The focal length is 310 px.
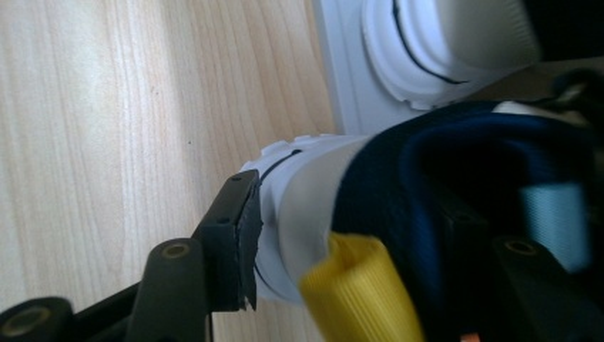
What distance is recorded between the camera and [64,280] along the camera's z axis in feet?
0.493

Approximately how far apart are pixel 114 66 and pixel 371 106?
0.138 metres

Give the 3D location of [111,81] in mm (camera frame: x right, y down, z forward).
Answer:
(-96, -45, 156)

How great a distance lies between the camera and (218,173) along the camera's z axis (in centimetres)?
16.7

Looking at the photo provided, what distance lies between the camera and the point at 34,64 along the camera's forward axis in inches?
5.84

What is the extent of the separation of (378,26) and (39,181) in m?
0.184

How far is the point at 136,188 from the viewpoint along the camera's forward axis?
158 mm

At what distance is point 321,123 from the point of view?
0.181m

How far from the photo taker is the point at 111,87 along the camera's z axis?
15.6cm

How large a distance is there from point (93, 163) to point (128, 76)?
0.047 meters

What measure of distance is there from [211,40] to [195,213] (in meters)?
0.093

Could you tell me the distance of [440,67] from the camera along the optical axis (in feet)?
0.482

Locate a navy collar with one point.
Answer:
(429, 163)

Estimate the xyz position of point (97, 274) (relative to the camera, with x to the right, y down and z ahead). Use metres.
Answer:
(-0.102, 0.052, 0.153)

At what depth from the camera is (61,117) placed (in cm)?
15.1
